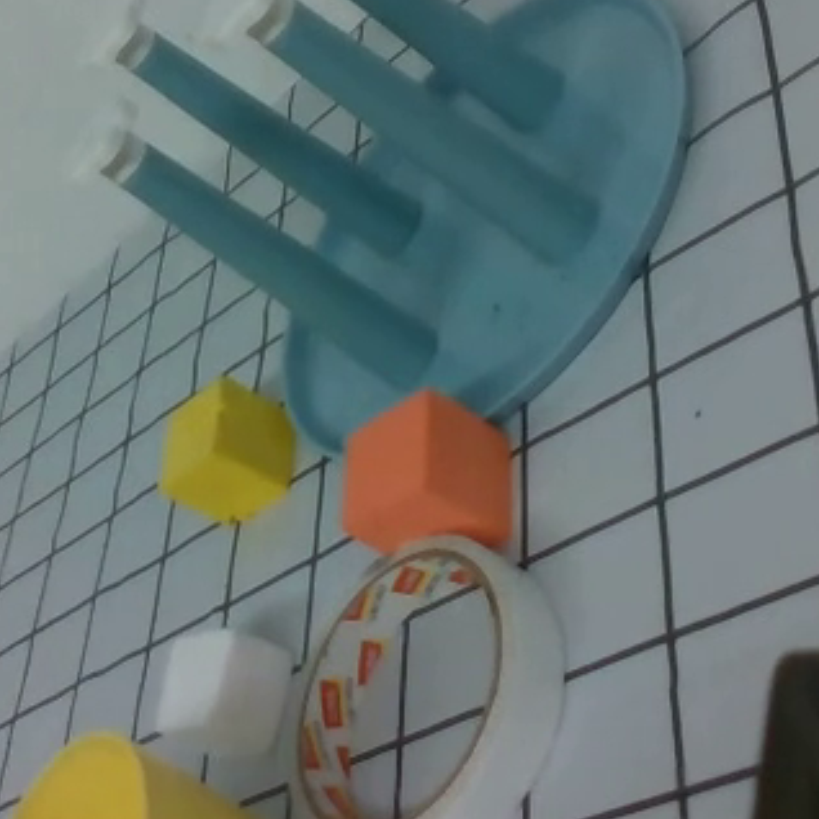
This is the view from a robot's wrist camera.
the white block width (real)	36 mm.
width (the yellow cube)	45 mm.
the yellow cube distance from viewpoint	483 mm.
